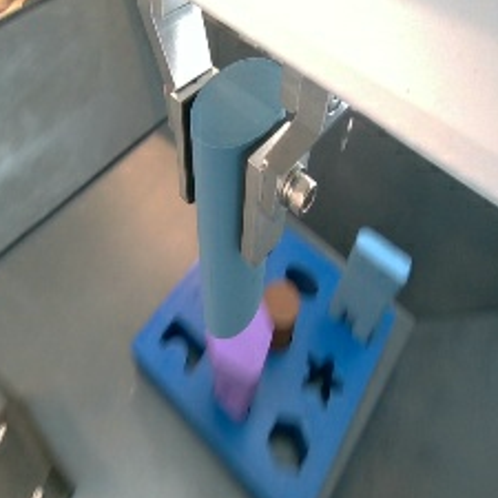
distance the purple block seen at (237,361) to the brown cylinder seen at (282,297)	10.7 centimeters
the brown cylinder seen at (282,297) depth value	36.8 centimeters
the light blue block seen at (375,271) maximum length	9.3 centimeters
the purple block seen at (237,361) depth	28.2 centimeters
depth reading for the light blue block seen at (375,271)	33.6 centimeters
